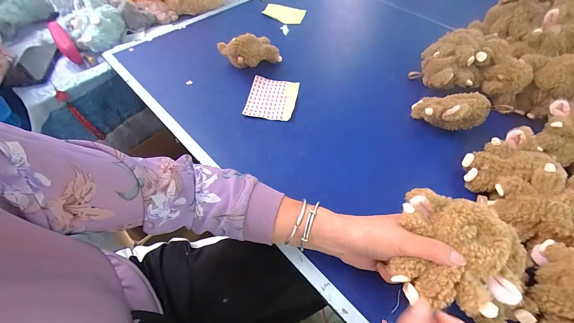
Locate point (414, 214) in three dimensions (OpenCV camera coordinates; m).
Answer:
(0.139, 0.058, 0.268)

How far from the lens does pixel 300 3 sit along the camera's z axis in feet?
2.356

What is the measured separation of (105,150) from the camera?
266 mm

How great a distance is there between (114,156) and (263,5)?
0.674 m

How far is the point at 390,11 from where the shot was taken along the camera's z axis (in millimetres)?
694

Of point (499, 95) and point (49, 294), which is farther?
point (499, 95)

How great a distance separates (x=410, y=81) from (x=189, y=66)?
50.2 centimetres

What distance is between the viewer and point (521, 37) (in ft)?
1.622

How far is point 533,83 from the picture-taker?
455 mm

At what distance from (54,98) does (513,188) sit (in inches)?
34.30

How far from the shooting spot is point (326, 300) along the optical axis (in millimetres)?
305

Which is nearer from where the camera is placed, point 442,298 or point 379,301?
point 442,298

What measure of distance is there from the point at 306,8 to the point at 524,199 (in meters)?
0.691

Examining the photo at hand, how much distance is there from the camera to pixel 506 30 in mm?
509

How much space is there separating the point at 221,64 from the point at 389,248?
0.505 meters

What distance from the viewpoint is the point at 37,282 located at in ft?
0.617

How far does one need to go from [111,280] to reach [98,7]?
2.129ft

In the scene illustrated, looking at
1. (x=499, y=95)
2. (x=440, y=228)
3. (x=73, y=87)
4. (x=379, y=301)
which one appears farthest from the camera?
(x=73, y=87)

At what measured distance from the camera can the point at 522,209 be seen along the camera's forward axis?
1.081 ft

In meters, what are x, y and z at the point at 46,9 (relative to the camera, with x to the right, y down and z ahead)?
(-0.671, -0.424, 0.683)

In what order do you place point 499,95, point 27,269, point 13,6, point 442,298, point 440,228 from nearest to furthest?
point 27,269
point 442,298
point 440,228
point 499,95
point 13,6

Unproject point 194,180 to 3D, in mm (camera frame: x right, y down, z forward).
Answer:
(-122, 26, 323)

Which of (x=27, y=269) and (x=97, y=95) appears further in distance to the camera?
(x=97, y=95)
